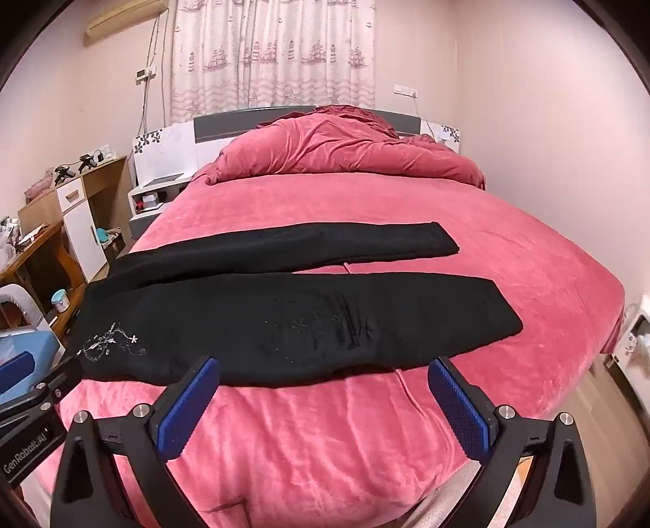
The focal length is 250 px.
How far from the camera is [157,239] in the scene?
2.038 ft

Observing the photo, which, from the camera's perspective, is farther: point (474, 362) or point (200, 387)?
point (474, 362)

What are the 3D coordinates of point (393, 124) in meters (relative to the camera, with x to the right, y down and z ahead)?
(0.643, -1.464, 1.904)

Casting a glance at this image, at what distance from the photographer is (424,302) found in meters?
0.384

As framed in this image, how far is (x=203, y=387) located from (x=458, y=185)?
157.4 centimetres

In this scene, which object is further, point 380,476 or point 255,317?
point 255,317

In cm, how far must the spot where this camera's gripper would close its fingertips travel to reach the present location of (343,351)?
19.0

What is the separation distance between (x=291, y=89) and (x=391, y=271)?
1967mm

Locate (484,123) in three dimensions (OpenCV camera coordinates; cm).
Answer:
(159.1, -157.4, 170.0)

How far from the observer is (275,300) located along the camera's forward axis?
383 mm

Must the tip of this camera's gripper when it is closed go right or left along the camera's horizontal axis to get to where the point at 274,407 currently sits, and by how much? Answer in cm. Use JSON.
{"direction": "left", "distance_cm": 5.9}

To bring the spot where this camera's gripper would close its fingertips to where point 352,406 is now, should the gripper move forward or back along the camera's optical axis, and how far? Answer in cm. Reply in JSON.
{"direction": "forward", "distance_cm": 13.6}

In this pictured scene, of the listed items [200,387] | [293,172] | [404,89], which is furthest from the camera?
[404,89]

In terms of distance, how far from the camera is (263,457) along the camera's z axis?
21.2 cm

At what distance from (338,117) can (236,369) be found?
1.766 meters

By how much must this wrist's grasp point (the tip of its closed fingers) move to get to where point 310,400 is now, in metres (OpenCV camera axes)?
(-0.017, 0.104, 0.143)

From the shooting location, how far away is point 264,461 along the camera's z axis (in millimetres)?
207

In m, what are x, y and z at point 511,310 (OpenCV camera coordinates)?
(0.348, 0.051, 0.366)

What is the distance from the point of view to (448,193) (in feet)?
3.445

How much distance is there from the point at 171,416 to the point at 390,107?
259.1 cm

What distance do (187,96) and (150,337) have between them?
2.061 meters

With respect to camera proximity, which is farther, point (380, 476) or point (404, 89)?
point (404, 89)

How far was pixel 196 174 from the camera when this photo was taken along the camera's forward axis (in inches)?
57.03

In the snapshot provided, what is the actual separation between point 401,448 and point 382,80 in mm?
2598

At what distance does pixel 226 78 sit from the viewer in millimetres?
1358

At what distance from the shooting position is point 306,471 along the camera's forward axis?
202 millimetres

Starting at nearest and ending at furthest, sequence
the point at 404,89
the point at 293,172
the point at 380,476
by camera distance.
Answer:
1. the point at 380,476
2. the point at 293,172
3. the point at 404,89
